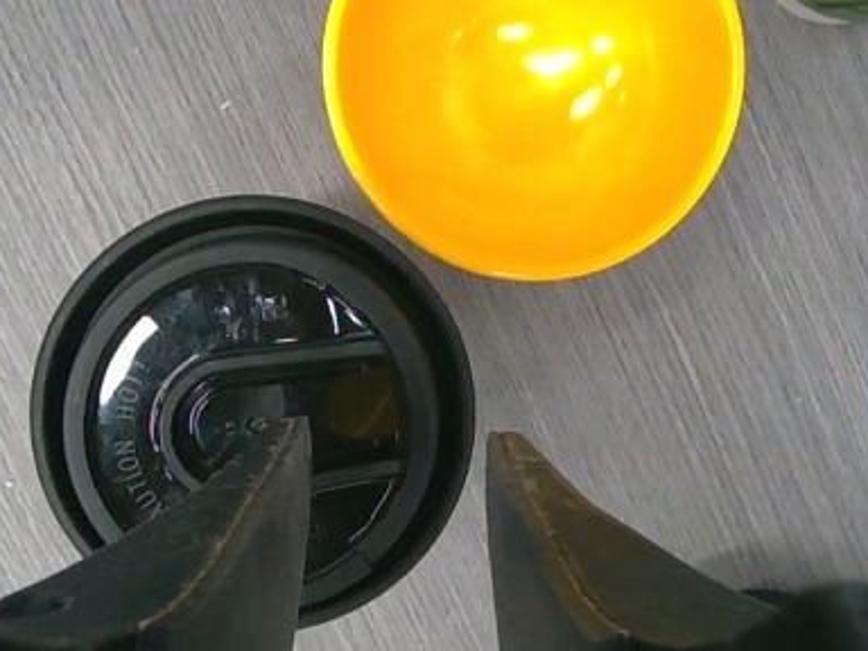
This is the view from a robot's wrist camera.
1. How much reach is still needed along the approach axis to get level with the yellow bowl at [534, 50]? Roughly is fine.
16 centimeters
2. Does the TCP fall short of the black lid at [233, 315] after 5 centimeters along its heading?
no
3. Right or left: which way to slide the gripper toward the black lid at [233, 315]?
left
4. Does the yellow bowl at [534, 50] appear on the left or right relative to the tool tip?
right
